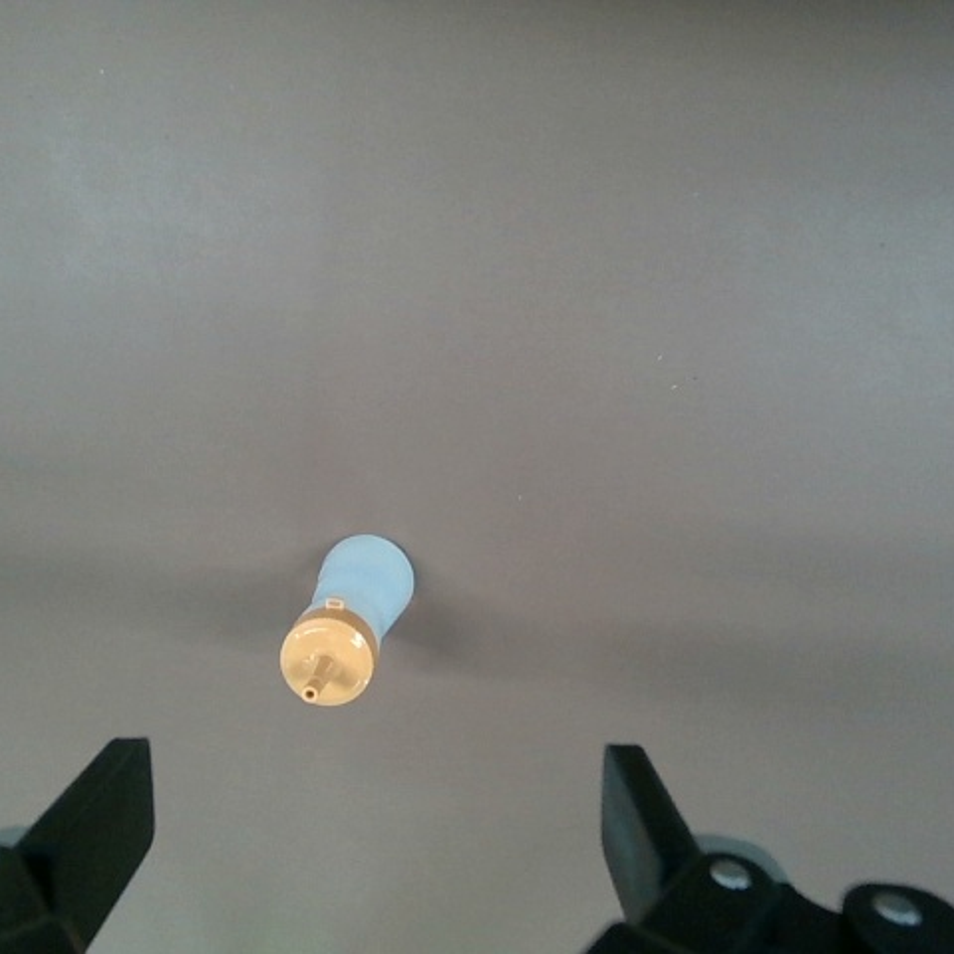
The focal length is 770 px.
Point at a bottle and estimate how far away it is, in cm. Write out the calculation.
Position in the image: (364, 587)
Opposite edges: (311, 603), (382, 639)
Apparent size = sqrt((382 - 311)^2 + (639 - 603)^2) = 80 px
Actual size: about 4.7 cm
Distance from the camera = focal length * actual size / apparent size = 770 * 4.7 / 80 = 45.2 cm
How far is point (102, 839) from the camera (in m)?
0.127
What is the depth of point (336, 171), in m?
0.533
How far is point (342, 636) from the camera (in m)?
0.427
